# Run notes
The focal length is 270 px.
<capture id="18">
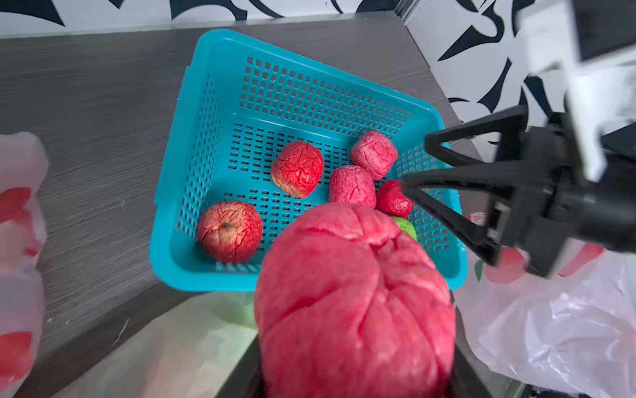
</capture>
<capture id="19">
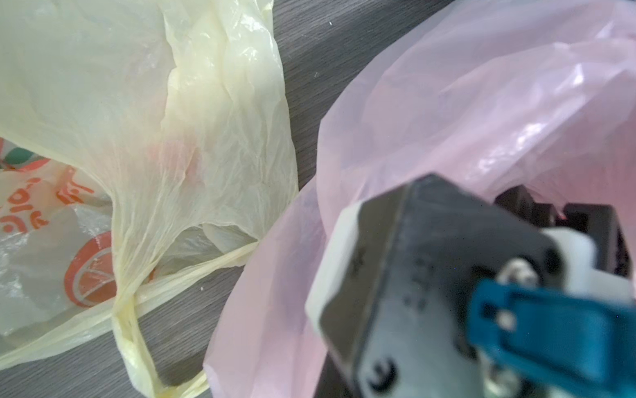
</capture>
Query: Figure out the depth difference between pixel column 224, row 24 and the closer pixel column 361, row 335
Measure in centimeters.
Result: 12.8 cm
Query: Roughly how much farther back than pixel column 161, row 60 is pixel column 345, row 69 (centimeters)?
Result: 3.8 cm
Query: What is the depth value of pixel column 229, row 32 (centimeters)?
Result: 17.5 cm
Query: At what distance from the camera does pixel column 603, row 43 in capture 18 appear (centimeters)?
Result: 10.9 cm
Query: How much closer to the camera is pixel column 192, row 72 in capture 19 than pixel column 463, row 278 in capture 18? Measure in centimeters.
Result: 15.4 cm
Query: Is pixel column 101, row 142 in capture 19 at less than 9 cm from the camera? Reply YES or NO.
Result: NO
